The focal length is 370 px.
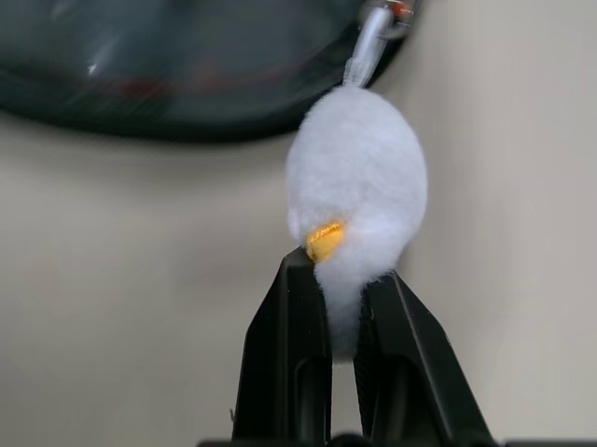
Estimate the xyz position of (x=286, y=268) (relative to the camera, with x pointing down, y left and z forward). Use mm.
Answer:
(9, 1, 75)

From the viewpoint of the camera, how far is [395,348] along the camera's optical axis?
2.41 inches

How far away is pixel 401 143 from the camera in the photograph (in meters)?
0.080

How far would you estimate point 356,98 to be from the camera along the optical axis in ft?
0.281

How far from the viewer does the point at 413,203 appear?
3.20 inches

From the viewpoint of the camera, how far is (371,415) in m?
0.068

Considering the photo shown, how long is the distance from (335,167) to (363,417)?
0.051 meters

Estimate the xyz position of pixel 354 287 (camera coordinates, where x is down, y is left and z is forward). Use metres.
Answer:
(0.012, -0.012, 0.071)

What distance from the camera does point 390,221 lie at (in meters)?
0.076

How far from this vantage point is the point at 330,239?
7.4 cm

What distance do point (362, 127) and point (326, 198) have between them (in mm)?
18

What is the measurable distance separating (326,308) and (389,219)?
0.075 feet

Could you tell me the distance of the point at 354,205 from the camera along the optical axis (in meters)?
0.075

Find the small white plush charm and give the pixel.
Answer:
(357, 191)

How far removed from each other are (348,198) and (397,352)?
0.031 m
